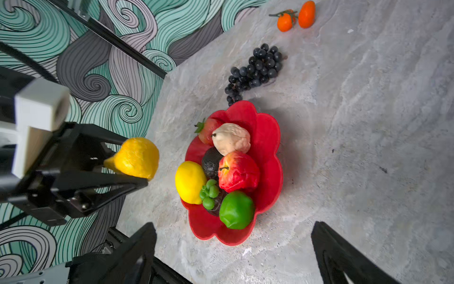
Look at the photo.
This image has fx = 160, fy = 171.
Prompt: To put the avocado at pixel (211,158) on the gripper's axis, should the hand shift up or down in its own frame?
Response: down

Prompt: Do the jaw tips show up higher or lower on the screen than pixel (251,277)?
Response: higher

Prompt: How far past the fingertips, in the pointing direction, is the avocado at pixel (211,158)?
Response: 213 millimetres

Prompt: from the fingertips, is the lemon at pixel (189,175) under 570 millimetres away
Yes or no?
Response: yes

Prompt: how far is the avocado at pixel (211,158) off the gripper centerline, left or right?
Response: 41 millimetres left

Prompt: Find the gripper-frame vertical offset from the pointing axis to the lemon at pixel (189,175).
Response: 115 millimetres down

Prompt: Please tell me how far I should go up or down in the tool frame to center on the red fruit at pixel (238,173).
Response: 71 millimetres down

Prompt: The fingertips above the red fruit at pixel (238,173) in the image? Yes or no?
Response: no

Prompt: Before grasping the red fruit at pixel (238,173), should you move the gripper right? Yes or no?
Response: yes

